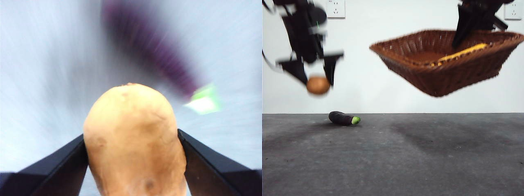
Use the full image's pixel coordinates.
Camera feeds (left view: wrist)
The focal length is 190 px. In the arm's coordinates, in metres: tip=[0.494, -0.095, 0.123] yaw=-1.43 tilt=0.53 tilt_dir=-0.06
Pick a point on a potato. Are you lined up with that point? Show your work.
Potato: pixel (133, 138)
Where the gripper would land: (133, 135)
Error right in the picture ≈ -0.005 m
Error up in the picture ≈ 0.000 m
Picture right, in the arm's axes = (cos(yaw), sin(yaw)) = (cos(-1.43), sin(-1.43)) = (0.140, -0.990)
Picture up, in the arm's axes = (-sin(yaw), cos(yaw)) = (0.990, 0.140)
Move = error right × picture right + error up × picture up = -0.005 × (0.140, -0.990) + 0.000 × (0.990, 0.140) = (-0.001, 0.005) m
Target = tip + move = (0.494, -0.095) + (-0.001, 0.005) = (0.493, -0.090) m
Length of the move = √((-0.001)² + 0.005²) = 0.005 m
Lined up (within 0.02 m)? 0.005 < 0.02, so yes
